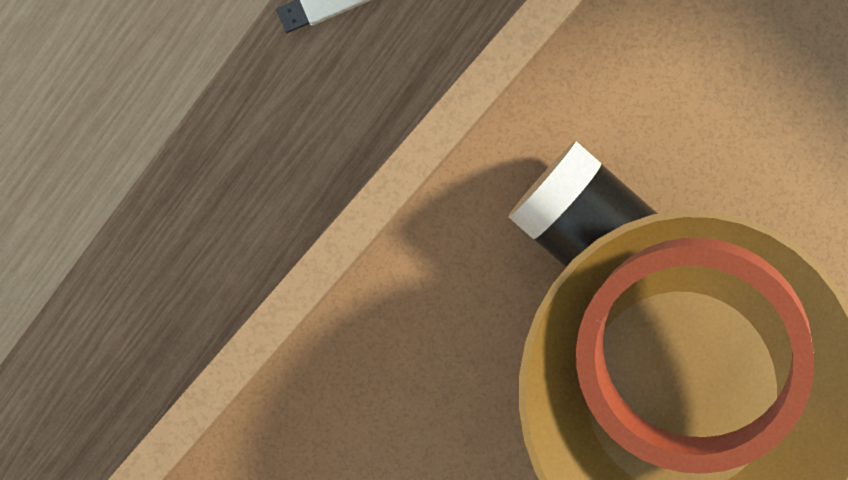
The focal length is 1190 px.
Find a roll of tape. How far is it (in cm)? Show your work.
Pixel: (679, 445)
Edges: (576, 356), (813, 356)
Span in pixels = 813 − 576 = 237 px
True span ≈ 9.1 cm
Distance from the camera = focal length × true span ÷ span in pixels = 1190 × 9.1 ÷ 237 = 45.7 cm
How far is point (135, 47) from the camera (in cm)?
146.5
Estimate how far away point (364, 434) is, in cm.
56.6
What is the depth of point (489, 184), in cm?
56.2
